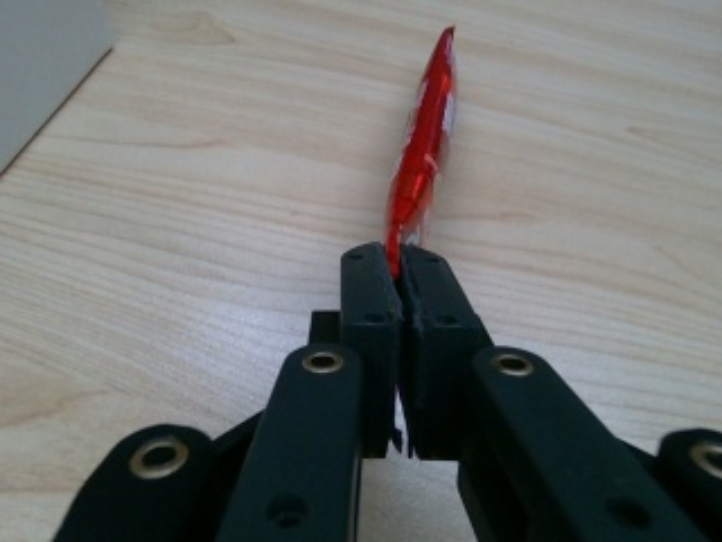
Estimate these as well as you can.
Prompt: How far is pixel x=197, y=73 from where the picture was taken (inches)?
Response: 7.8 in

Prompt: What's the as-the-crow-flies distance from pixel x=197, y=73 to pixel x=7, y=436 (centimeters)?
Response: 14.8 cm

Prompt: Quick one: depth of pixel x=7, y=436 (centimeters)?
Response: 11.6 cm

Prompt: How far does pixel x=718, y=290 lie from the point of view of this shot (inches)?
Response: 6.5 in

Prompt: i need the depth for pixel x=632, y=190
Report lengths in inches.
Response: 7.3 in

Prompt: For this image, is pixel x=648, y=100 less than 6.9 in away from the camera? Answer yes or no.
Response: no

